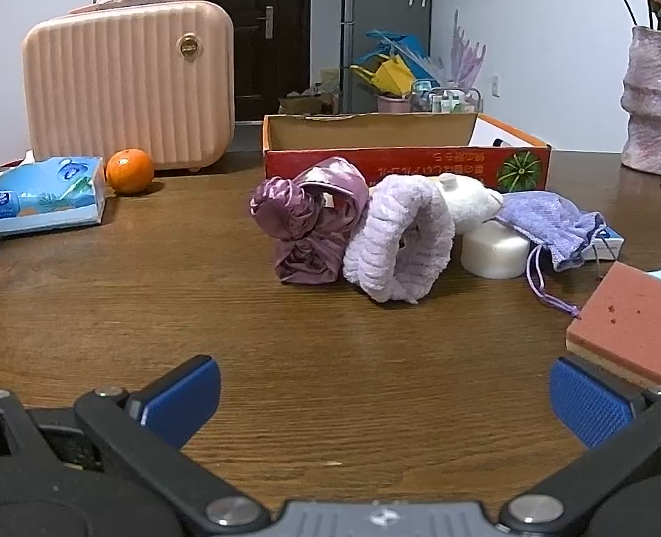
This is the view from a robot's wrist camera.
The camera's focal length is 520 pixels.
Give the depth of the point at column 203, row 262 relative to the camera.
17.6 in
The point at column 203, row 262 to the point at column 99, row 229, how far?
6.3 in
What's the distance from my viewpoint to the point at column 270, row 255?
18.1 in
